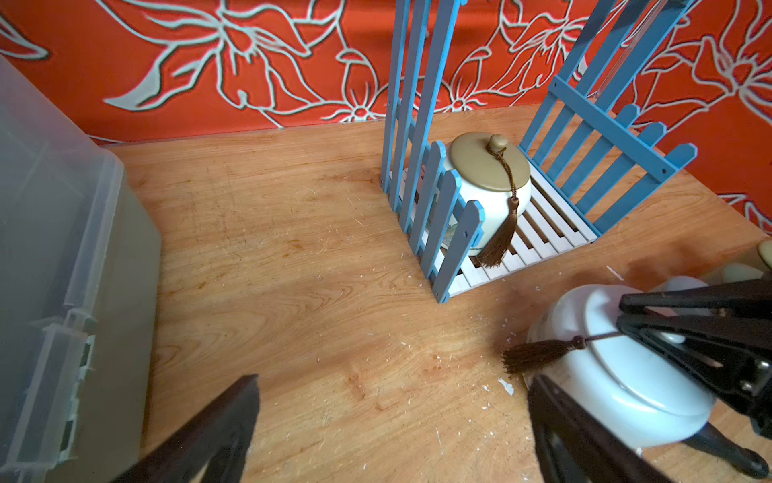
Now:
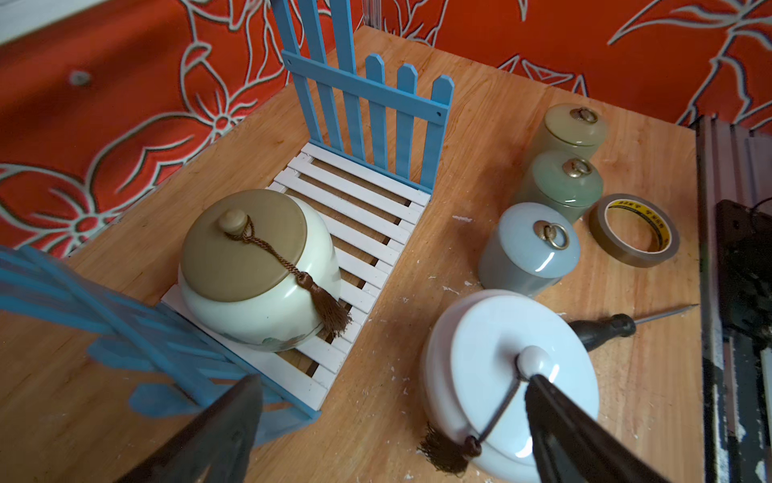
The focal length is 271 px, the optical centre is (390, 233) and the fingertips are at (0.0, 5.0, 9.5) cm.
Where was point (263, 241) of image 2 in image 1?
[507, 164]
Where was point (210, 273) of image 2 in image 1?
[467, 160]
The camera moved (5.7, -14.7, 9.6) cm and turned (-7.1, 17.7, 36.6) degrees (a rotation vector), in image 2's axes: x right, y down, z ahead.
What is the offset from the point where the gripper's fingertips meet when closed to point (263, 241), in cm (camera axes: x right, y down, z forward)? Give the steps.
Match in image 1: (507, 164)
Lens distortion: small
Corrected for the turn = (507, 164) rotated by (7.1, -17.7, -36.6) degrees = (353, 102)
Disparity in y = 102 − 241 = -139 px
Pixels from centre = 102 − 233 = -131 px
Depth = (focal length × move down − pixels from centre × move ahead) / disparity = (271 × (-14.7) − (-131) × 9.6) / (-139) = (-3983.7 − (-1257.6)) / (-139) = -2726.1 / (-139) = 19.6 cm
Right of the camera = (x − centre x) × depth / focal length = (263 − 390) × 19.6 / 271 = -9.2 cm
Down from the camera = (y − centre y) × depth / focal length = (241 − 233) × 19.6 / 271 = 0.6 cm
From the fingertips = (right, down, depth) − fingertips = (-9.2, 0.6, 19.6) − (0.0, 5.0, 9.5) = (-9.2, -4.4, 10.1) cm
Between the fingers? no
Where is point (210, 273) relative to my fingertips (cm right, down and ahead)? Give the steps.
Match in image 1: (467, 160)
Lens distortion: small
Corrected for the turn = (467, 160) rotated by (7.1, -17.7, -36.6) degrees = (317, 119)
Disparity in y = 119 − 273 = -154 px
Pixels from centre = 119 − 233 = -114 px
Depth = (focal length × move down − pixels from centre × move ahead) / disparity = (271 × (-14.7) − (-114) × 9.6) / (-154) = (-3983.7 − (-1094.4)) / (-154) = -2889.3 / (-154) = 18.8 cm
Right of the camera ≈ -12.5 cm
Down from the camera ≈ 2.6 cm
From the fingertips = (right, down, depth) − fingertips = (-12.5, 2.6, 18.8) − (0.0, 5.0, 9.5) = (-12.5, -2.4, 9.3) cm
Between the fingers? no
